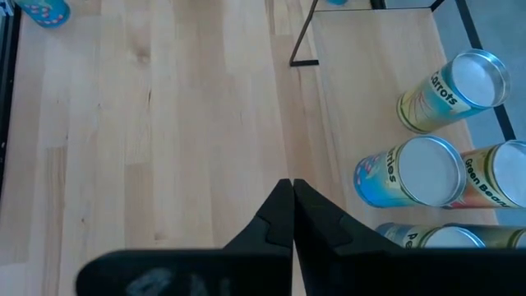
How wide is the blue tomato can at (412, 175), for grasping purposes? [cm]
6.3 cm.
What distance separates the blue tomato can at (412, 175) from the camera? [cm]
24.7 cm.
